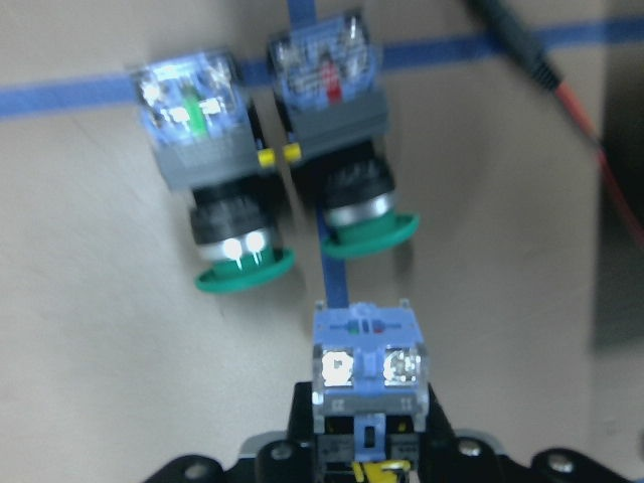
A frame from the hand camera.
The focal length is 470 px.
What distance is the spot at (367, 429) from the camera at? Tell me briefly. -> About 124 millimeters from the camera.
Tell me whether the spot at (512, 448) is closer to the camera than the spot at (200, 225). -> No.
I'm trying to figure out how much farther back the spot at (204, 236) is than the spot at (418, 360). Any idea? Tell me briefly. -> Roughly 42 millimeters farther from the camera.
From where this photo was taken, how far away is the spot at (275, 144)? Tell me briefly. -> The spot at (275, 144) sits about 187 millimeters away.
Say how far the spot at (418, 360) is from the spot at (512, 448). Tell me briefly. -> Roughly 162 millimeters.
